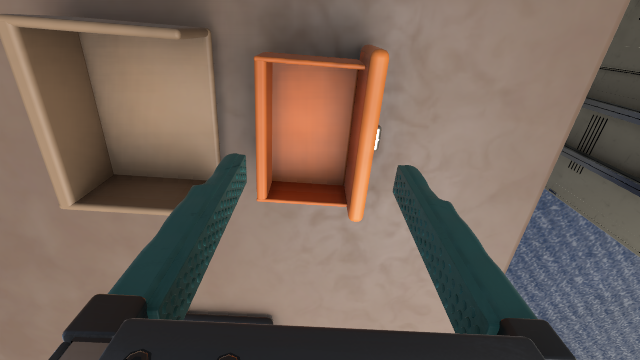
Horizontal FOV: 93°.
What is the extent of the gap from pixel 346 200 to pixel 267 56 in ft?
0.39

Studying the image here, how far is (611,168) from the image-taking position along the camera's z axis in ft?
2.50

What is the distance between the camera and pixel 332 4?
0.22m

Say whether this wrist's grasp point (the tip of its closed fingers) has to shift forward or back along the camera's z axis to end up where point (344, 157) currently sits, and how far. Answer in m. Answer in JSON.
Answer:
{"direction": "forward", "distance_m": 0.085}

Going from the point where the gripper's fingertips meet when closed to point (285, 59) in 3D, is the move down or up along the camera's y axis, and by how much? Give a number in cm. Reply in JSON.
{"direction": "up", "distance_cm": 7.1}

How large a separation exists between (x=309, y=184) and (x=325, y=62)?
105 millimetres

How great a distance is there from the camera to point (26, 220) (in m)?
0.31

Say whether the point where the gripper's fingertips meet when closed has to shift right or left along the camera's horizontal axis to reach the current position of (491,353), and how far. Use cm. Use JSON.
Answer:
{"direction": "right", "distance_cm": 3.2}

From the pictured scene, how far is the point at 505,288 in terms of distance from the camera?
8.7cm

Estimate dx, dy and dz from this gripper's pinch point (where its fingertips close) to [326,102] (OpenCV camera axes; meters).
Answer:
(0.004, -0.055, 0.064)

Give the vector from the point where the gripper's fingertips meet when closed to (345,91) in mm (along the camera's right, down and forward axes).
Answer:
(18, -62, 61)

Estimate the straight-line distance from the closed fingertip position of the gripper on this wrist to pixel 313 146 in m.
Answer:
0.08

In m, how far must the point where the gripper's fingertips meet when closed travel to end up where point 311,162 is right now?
0.09

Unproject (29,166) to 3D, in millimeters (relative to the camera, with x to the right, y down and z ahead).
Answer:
(-266, -12, 281)

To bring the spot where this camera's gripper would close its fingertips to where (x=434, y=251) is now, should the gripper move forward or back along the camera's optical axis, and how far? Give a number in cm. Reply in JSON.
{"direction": "back", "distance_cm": 5.7}

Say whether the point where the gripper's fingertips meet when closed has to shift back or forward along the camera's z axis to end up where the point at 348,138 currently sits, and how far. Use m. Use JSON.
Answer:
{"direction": "forward", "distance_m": 0.077}

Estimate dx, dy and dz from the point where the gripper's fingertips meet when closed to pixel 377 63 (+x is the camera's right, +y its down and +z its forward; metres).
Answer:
(0.034, -0.066, 0.015)

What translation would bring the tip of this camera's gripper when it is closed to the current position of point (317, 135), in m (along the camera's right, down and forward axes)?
(-0.003, -0.032, 0.076)

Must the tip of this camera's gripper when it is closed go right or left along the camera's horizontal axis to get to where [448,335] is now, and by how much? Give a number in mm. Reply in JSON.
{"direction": "right", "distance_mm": 25}

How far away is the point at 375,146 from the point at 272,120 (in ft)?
0.27
